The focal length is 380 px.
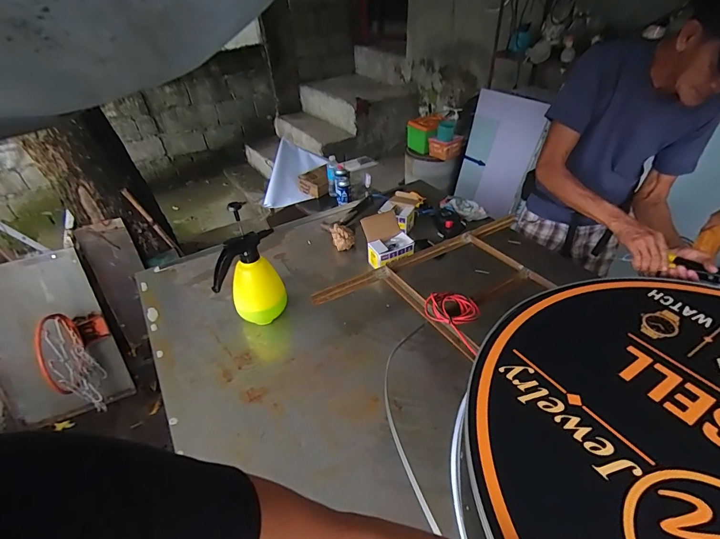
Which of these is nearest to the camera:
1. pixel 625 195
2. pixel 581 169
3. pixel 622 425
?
pixel 622 425

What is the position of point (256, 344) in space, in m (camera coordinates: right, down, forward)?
(-0.279, 0.201, 1.018)

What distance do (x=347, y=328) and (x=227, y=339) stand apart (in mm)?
330

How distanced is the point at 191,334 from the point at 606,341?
1.021 metres

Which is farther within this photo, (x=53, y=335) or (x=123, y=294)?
(x=123, y=294)

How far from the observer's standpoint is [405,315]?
3.473ft

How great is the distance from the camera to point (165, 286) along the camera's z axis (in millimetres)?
1271

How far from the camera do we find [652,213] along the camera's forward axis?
1.145 m

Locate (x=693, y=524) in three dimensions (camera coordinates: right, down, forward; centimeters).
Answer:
(45.0, 34.4, 50.9)

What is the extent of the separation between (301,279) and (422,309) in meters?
0.473

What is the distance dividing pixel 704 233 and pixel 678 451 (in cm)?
110.7

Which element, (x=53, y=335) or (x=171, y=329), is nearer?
(x=171, y=329)

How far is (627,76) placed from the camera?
3.196 ft

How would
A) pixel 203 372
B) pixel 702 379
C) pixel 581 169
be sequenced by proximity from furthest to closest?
pixel 581 169
pixel 203 372
pixel 702 379

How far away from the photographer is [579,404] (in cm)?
65.6

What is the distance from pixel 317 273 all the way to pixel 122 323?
1.213 meters

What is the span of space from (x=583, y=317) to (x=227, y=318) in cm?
92.5

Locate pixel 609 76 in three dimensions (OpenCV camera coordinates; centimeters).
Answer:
(63.6, -49.1, 96.0)

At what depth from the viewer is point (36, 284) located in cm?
170.4

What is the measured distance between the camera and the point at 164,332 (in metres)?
1.077

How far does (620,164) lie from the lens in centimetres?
111.1

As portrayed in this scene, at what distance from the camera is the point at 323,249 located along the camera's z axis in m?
1.371

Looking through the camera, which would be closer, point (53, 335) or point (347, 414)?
point (347, 414)
